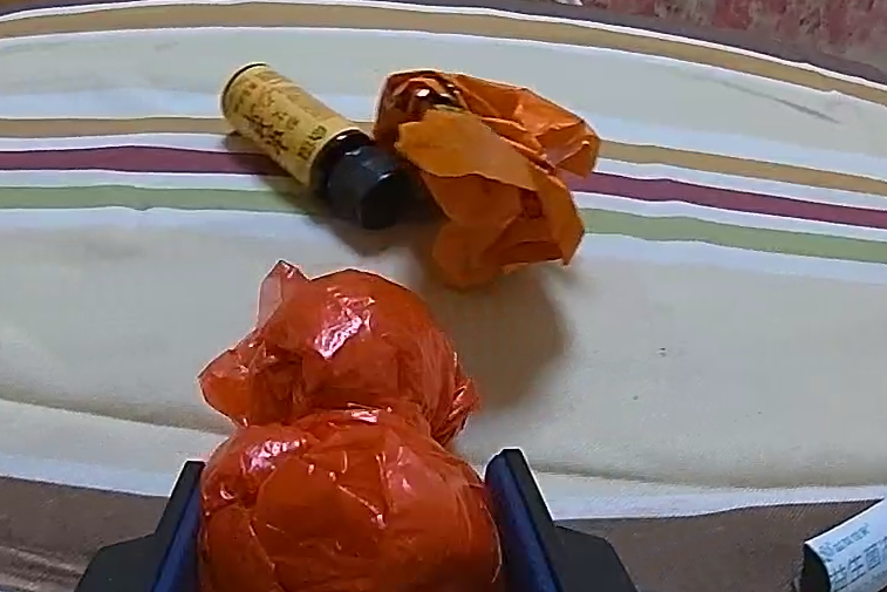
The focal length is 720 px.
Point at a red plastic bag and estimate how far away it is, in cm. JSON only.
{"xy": [343, 542], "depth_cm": 9.7}
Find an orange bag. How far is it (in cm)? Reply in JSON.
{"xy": [493, 150], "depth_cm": 14.6}
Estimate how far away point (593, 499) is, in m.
0.146
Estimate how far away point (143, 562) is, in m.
0.089
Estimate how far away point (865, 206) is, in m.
0.226
